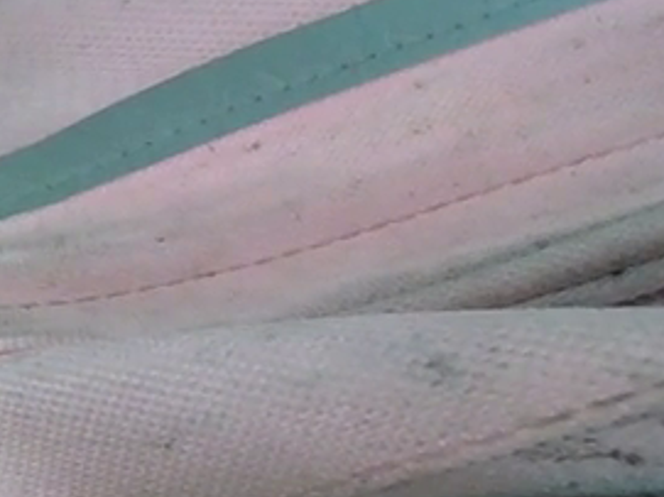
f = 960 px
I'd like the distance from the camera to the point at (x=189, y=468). About 0.081 m
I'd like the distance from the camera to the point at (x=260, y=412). About 0.080 m
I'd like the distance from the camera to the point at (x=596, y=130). About 0.158 m
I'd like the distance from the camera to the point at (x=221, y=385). About 0.080 m
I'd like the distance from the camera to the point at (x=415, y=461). About 0.080 m
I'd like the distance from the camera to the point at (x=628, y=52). About 0.163 m
